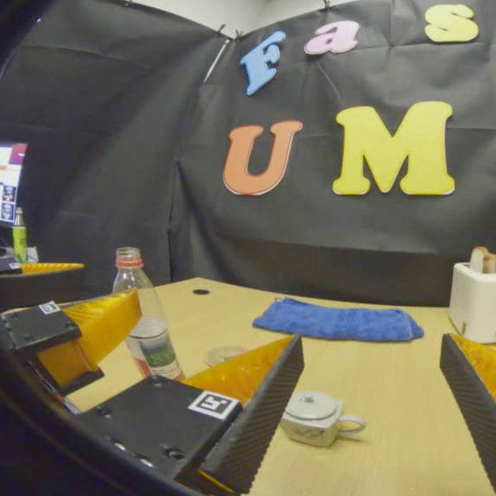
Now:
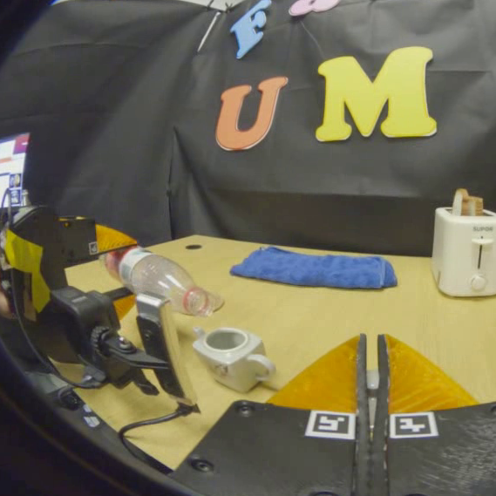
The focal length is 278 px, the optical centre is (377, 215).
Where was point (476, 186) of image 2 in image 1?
[490, 242]
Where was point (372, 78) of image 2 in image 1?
[392, 132]
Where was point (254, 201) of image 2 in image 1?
[264, 248]
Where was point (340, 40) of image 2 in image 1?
[359, 87]
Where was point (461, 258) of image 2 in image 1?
[487, 311]
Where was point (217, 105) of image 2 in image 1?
[225, 144]
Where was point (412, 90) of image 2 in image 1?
[432, 148]
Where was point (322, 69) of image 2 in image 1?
[340, 118]
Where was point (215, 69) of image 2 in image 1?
[223, 103]
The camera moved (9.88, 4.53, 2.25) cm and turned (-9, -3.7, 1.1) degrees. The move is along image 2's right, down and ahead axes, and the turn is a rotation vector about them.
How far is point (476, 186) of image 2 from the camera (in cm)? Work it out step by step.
Same point in image 1: (490, 242)
Lens distortion: too large to triangulate
Depth: about 65.0 cm
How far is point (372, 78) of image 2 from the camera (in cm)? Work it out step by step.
Same point in image 1: (392, 132)
Lens distortion: too large to triangulate
Depth: about 71.9 cm
